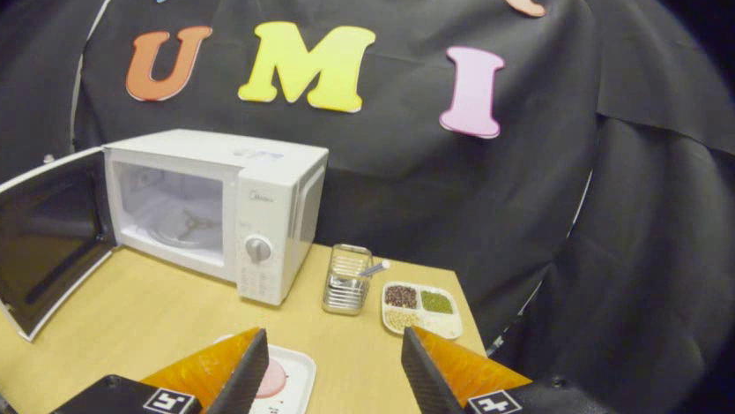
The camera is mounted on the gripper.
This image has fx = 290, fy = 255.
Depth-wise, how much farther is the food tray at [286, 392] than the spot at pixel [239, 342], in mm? Something like 156 millimetres.
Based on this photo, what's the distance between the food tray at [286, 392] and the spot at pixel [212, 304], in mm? Estimated: 211 millimetres.
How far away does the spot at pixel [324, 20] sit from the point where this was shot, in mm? That's 591 millimetres.
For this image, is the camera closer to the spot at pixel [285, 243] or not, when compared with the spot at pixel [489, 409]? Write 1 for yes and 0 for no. 0
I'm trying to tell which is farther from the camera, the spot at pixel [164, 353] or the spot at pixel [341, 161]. That's the spot at pixel [341, 161].
